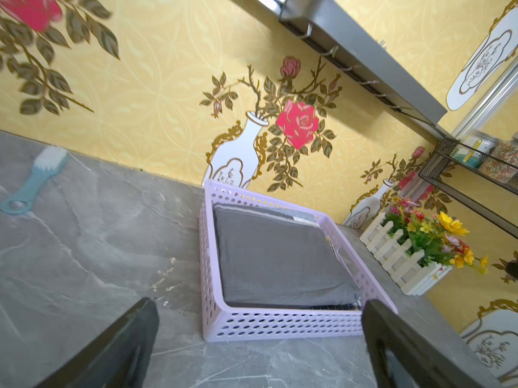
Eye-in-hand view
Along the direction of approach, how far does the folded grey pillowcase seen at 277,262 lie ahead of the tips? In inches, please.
8.6
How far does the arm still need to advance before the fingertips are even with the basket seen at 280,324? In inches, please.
4.8
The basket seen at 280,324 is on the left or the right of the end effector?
right
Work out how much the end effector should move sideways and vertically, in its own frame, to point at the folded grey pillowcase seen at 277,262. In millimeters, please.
36 right and 189 down
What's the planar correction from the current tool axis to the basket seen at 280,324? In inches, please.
1.3 right and 7.9 down
